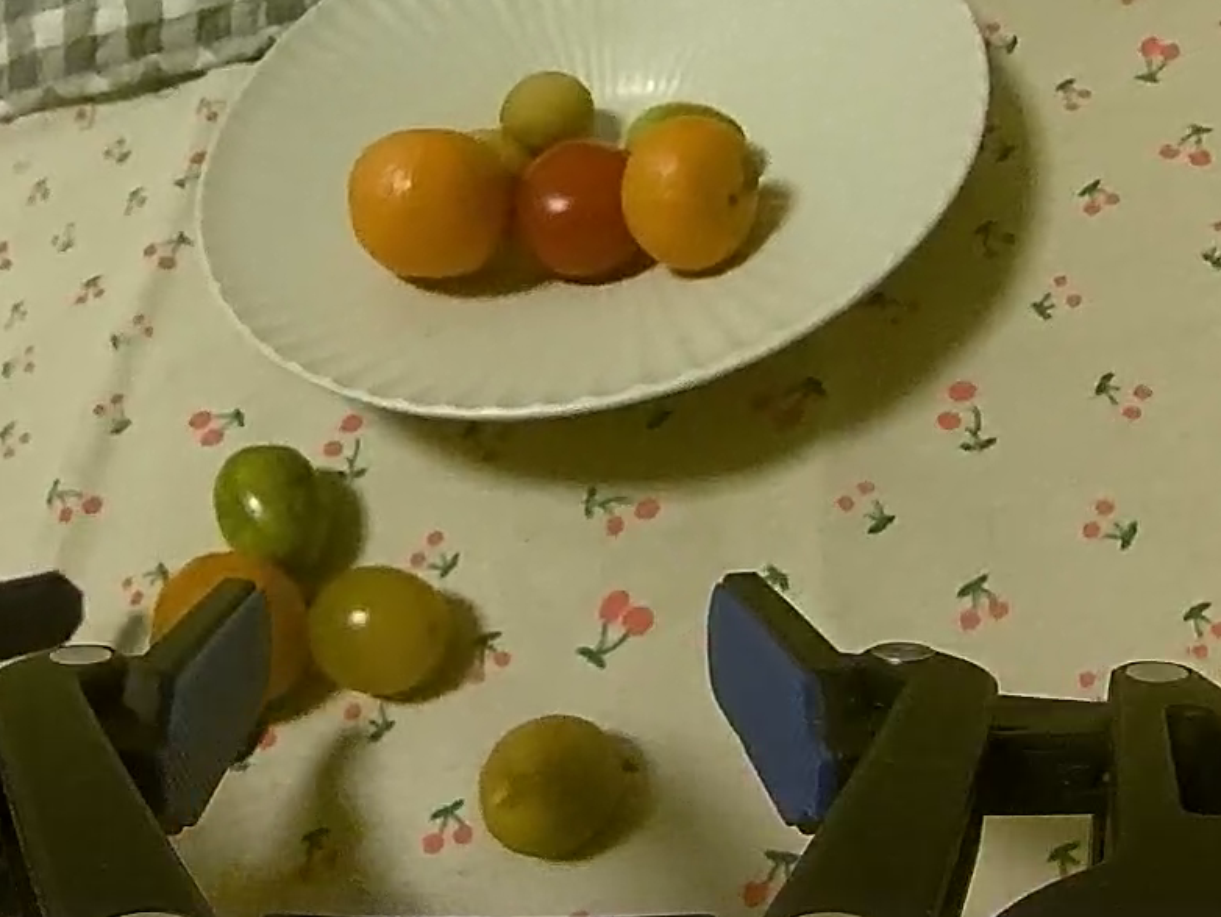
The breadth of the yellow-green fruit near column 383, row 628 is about 0.031 meters.
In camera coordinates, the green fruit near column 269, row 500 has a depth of 0.272 meters.
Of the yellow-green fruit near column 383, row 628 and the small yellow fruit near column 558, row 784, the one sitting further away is the yellow-green fruit.
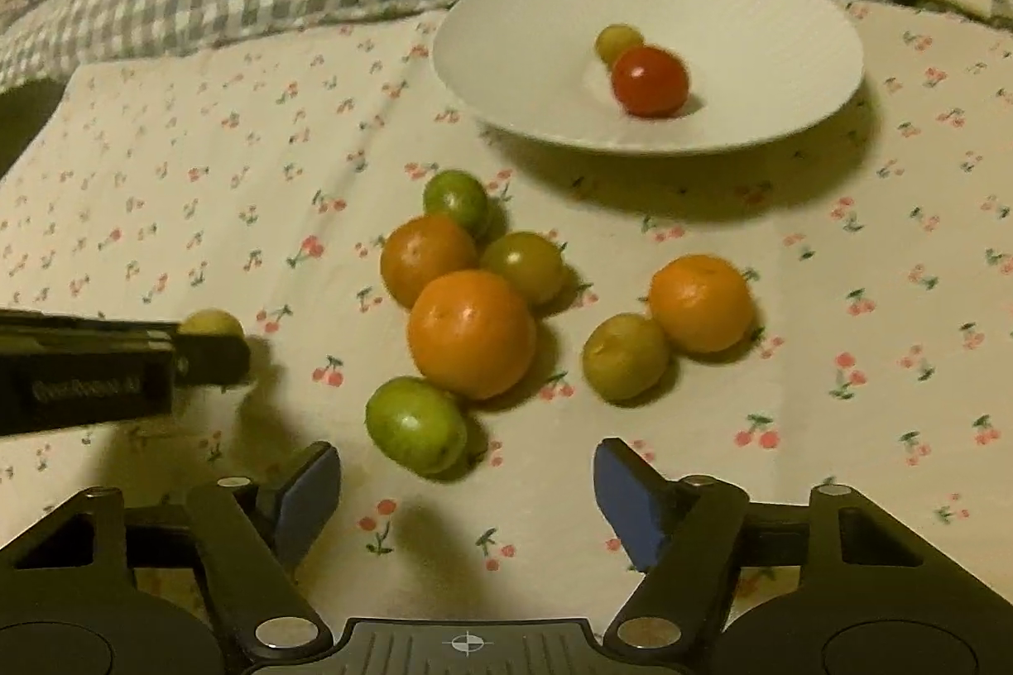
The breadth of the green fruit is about 0.036 meters.
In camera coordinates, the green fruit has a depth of 0.185 meters.
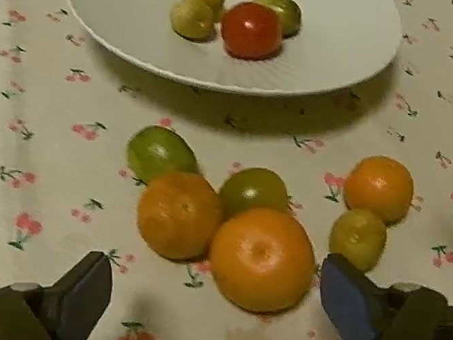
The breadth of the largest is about 0.041 meters.
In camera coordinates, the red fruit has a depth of 0.293 meters.
